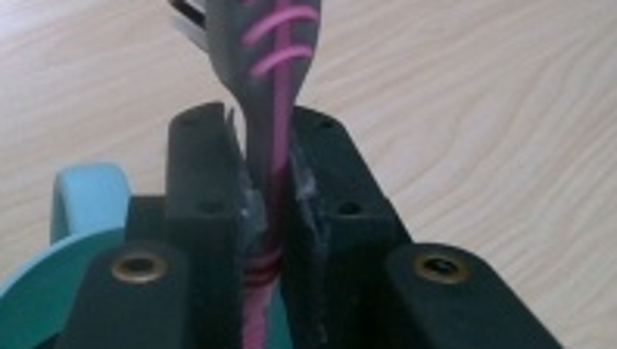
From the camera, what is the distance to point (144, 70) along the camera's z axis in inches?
12.36

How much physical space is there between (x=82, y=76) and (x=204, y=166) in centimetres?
23.3

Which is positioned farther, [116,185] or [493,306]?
[116,185]

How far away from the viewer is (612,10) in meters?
0.50

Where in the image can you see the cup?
(63, 291)

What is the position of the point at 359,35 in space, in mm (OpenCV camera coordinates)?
(28, -79, 388)

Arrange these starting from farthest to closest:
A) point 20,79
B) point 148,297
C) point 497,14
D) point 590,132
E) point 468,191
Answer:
point 497,14 → point 590,132 → point 468,191 → point 20,79 → point 148,297

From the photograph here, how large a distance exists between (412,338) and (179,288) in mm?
23

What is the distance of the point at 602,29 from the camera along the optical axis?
0.48m

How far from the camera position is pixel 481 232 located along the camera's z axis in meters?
0.33

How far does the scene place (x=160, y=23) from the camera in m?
0.34

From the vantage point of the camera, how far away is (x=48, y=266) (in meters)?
0.14

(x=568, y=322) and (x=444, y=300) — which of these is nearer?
(x=444, y=300)

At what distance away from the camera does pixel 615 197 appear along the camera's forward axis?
381 millimetres

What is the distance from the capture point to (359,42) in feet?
1.26

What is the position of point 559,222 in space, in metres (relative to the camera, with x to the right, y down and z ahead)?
(0.118, 0.022, 0.355)

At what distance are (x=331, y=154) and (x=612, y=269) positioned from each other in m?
0.29

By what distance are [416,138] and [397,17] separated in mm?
96
